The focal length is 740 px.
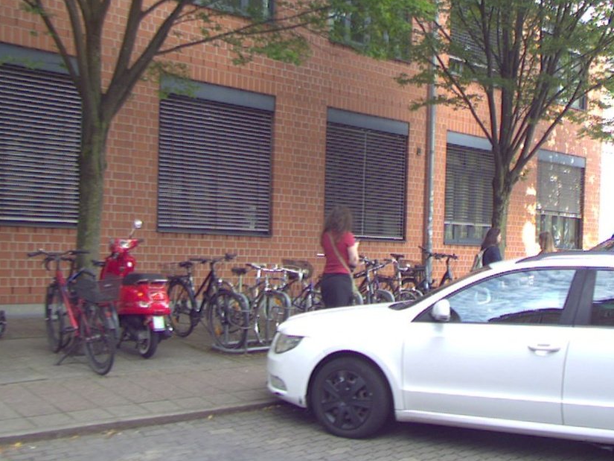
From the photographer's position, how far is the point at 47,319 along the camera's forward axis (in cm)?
795

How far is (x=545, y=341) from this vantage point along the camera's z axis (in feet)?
16.8

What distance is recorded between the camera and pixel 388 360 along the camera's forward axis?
18.1ft

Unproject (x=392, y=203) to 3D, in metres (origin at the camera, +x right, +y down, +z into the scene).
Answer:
(1.86, -0.55, 15.92)

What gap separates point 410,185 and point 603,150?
33.2 feet

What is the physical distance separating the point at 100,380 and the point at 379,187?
987 centimetres

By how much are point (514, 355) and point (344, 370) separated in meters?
1.30

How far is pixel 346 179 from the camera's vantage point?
15.1 m

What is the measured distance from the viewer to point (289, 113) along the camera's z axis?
14059 mm

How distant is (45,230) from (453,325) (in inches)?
301

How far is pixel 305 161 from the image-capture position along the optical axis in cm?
1428

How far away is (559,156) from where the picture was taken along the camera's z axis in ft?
65.0

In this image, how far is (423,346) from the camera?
5.44m

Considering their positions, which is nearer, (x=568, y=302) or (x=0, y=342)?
(x=568, y=302)

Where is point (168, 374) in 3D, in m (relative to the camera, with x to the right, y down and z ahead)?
(-1.36, 1.37, 7.30)

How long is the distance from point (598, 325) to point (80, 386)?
170 inches

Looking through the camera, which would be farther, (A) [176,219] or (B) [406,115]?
(B) [406,115]

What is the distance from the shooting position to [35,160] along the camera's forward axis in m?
11.2

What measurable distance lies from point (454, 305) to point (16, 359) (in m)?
4.48

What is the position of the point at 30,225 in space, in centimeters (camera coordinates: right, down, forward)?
(-406, -7, 1101)

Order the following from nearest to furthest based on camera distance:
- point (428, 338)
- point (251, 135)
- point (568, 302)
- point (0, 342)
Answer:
point (568, 302)
point (428, 338)
point (0, 342)
point (251, 135)

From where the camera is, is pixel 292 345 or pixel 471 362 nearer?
pixel 471 362

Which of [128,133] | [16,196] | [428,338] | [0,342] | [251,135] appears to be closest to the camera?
[428,338]
